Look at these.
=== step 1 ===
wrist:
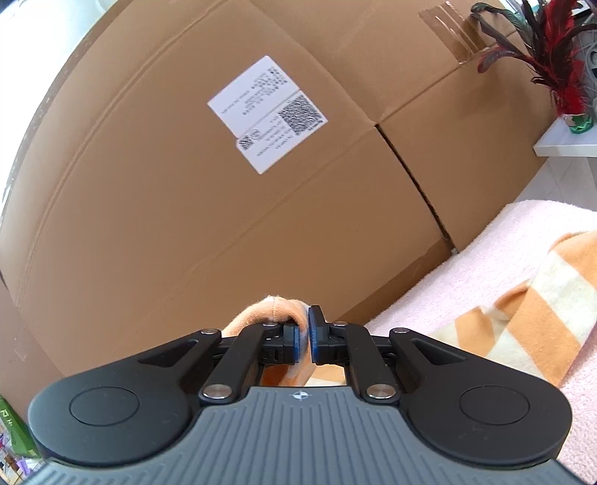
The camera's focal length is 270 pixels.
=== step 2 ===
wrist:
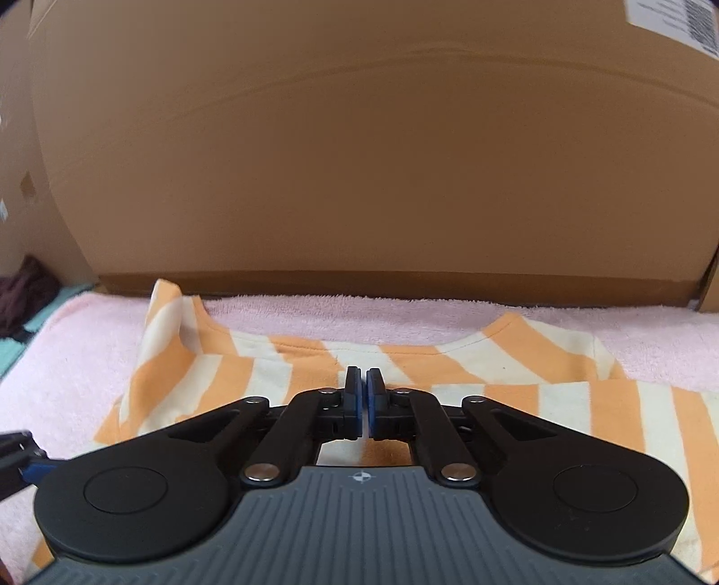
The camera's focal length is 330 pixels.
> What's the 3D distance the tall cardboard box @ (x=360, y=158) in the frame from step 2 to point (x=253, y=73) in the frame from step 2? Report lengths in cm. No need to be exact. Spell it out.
nine centimetres
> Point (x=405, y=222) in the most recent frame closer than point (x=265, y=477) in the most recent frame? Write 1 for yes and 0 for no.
0
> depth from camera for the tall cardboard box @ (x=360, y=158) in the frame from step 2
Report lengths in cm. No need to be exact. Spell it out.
twenty centimetres
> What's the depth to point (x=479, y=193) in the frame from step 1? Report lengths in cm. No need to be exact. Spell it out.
twenty-eight centimetres
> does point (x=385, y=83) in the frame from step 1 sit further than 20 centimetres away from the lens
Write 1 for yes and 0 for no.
1
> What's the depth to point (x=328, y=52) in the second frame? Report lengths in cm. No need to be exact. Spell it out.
sixteen centimetres
